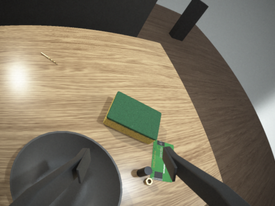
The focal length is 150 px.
Taking depth into account, the bowl seen at (58, 153) and the cap seen at (144, 171) are 143 millimeters apart.
Taking depth into account, the sponge seen at (133, 118) and the card seen at (158, 163) are 105 millimeters apart.
Taking depth into account, the spot at pixel (220, 165) and the spot at pixel (108, 97) are 1991 millimeters apart.
Taking depth into account, the spot at pixel (83, 72) and the spot at pixel (221, 157) are 2110 millimeters apart.
Taking depth into account, the spot at pixel (154, 199) and the spot at pixel (146, 54) are 409 millimeters apart.
When the card seen at (158, 163) and the bowl seen at (58, 153) are compared by camera distance, the farther is the card.
The cap seen at (144, 171) sits 240 millimeters from the camera.
